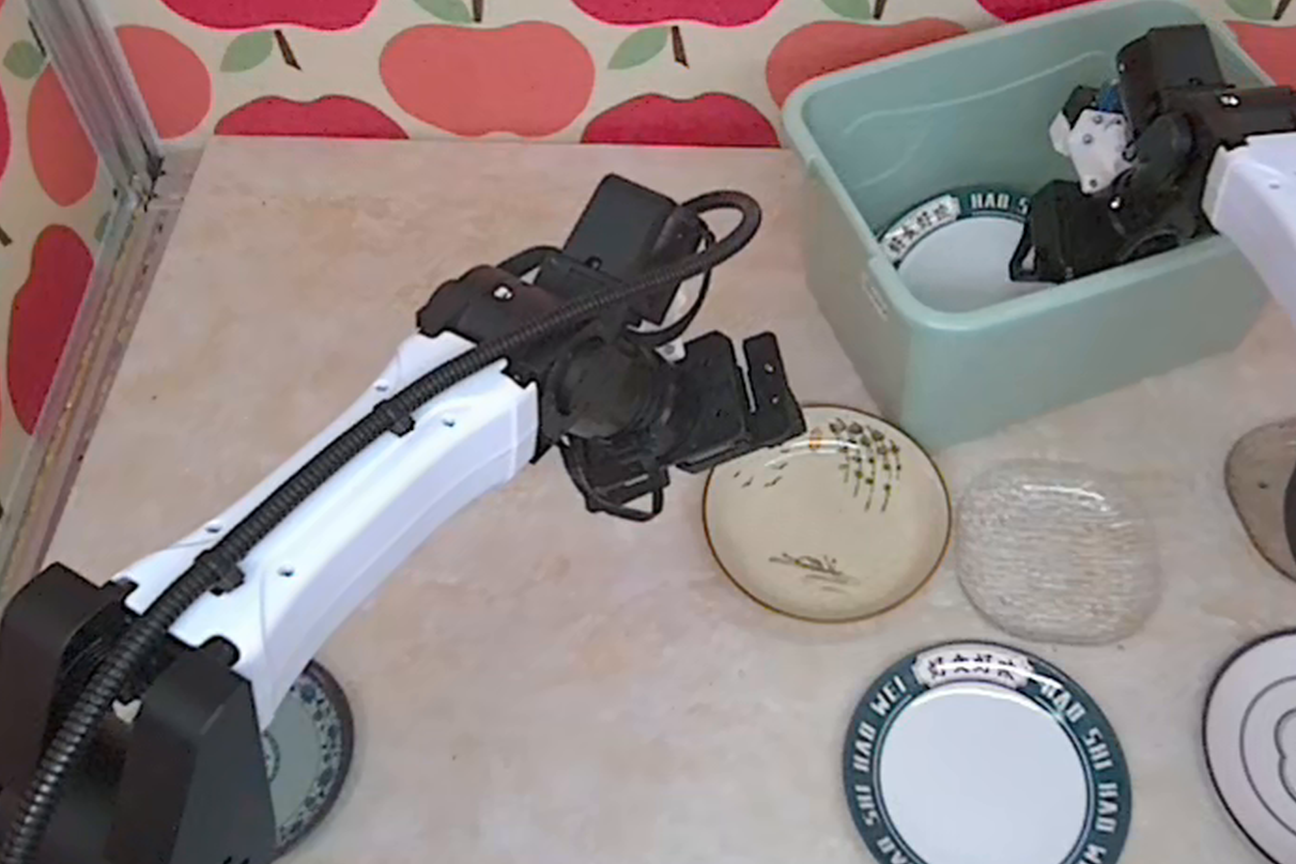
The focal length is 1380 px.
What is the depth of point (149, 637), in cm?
45.4
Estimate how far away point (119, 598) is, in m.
0.471
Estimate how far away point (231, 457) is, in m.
1.045
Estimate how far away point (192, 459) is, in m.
1.042
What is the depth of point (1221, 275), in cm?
91.8
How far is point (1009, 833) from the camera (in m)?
0.857
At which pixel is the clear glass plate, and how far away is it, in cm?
(1062, 553), 98.8 cm
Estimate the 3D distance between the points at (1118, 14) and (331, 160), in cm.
68.8
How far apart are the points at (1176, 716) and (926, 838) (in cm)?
19.4
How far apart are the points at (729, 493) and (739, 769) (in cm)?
19.4
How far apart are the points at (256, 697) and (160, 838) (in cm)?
5.1
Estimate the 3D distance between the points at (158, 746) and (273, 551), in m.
0.078
